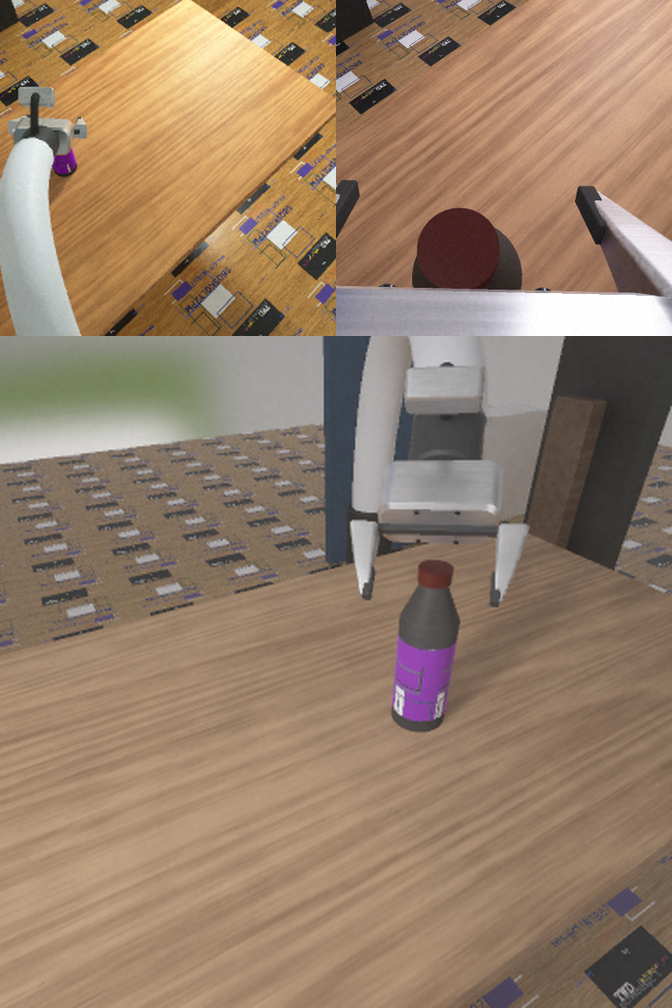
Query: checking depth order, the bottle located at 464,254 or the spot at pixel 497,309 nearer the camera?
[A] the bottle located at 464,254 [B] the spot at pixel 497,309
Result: [B]
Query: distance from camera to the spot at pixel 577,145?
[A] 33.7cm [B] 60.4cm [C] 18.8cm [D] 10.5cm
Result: [A]
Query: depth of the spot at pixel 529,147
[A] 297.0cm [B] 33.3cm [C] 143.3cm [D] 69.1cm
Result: [B]
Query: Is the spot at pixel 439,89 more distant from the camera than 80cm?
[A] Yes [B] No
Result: [B]
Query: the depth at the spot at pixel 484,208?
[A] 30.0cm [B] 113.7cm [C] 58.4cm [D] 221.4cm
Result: [A]
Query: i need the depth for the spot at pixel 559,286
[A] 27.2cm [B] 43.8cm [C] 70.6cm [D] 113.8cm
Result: [A]
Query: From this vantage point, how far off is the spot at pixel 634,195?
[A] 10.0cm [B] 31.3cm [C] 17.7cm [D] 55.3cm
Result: [B]
